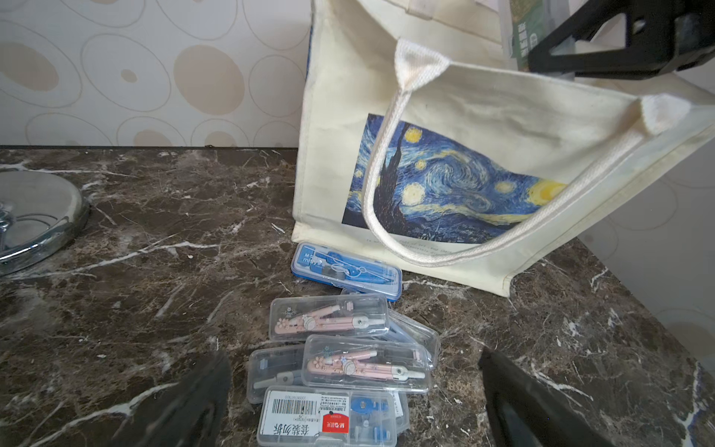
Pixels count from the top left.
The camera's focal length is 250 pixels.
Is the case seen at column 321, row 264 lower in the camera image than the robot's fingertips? no
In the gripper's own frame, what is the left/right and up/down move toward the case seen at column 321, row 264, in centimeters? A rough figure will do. 5 left, 12 down
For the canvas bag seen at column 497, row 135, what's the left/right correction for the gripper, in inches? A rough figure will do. 5 right
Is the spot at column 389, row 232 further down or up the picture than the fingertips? up
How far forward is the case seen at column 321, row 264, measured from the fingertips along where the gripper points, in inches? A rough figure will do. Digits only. 9
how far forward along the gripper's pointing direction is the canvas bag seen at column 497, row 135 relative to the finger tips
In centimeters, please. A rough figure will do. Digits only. 17
